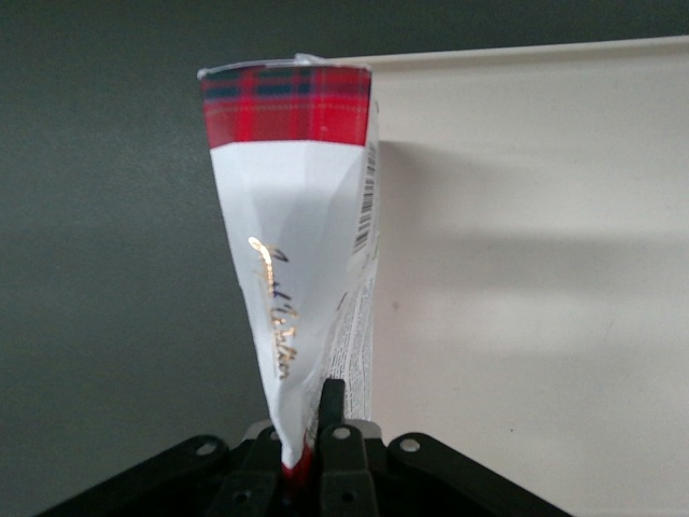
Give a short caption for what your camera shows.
Gripper holding a white and tartan package

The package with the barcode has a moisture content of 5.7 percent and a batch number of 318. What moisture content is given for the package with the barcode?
Its moisture content is given as 5.7 percent.

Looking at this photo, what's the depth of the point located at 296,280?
About 9.6 centimetres

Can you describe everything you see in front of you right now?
My black gripper is at the bottom of the view, pinching a white package with a red tartan band, gold script lettering and a barcode on its side. Behind it, the left side is a plain dark grey surface, and the right side is a pale, cream-coloured surface with a raised edge along the top.

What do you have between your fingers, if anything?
A white package with a red tartan band

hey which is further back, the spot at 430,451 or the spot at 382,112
The spot at 382,112

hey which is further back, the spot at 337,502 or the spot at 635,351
The spot at 635,351

